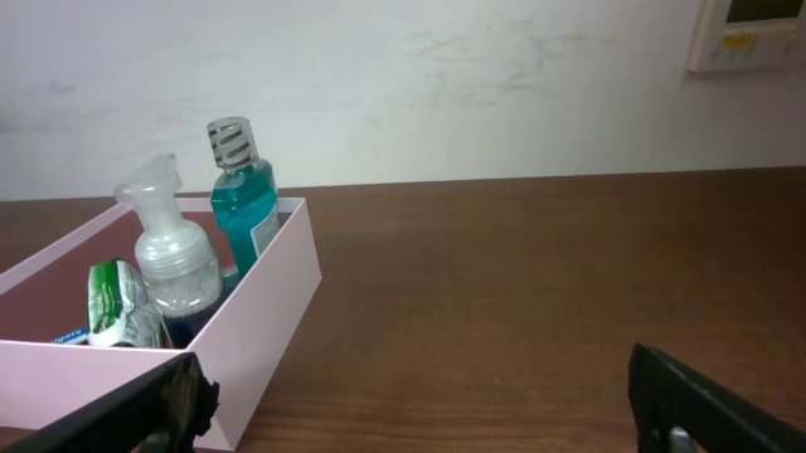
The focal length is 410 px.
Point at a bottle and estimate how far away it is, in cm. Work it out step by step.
Position in the image: (244, 190)
Edge pixels: (211, 199), (277, 194)
Size in pixels = sqrt((277 - 211)^2 + (199 - 194)^2) = 66 px
Physical size ≈ 5.2 cm
Distance = focal length * physical size / size in pixels = 410 * 5.2 / 66 = 32.3 cm
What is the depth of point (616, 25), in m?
0.509
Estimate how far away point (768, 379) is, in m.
0.282
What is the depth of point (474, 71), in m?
0.548
